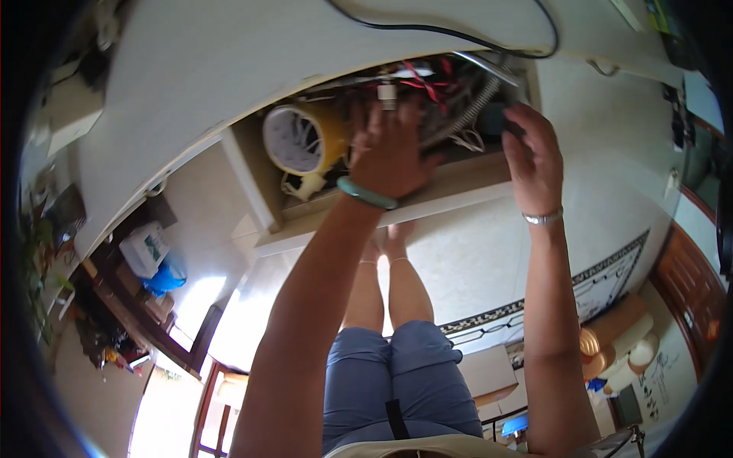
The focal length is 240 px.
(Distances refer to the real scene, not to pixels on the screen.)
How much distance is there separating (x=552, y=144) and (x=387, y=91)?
18.3cm

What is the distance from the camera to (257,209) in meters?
0.285

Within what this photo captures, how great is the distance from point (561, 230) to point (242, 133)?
37.8 cm

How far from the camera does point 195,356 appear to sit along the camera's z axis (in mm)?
735

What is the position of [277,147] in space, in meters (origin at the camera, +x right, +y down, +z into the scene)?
(-0.122, -0.090, 0.261)

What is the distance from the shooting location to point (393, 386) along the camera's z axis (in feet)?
1.376

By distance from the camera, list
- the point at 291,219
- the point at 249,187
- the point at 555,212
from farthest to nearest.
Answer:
the point at 291,219, the point at 249,187, the point at 555,212

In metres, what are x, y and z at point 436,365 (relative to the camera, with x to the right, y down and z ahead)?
(0.125, 0.299, 0.412)

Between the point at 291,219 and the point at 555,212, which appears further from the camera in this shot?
the point at 291,219

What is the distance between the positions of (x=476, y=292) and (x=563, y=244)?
2.767ft

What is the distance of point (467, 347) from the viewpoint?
48.50 inches

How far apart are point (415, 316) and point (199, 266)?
105.7 cm

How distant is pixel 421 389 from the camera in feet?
1.203

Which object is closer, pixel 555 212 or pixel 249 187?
pixel 555 212

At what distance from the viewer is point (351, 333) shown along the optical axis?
0.476 metres

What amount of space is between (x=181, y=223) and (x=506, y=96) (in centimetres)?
113.9

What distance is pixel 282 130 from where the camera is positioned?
0.268m

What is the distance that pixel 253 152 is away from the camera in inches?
9.80

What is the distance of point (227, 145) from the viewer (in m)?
0.233

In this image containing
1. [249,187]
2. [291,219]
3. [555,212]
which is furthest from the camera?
[291,219]

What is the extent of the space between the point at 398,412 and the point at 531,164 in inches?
15.38

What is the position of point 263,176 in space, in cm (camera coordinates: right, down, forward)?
(-14.2, -5.6, 26.9)
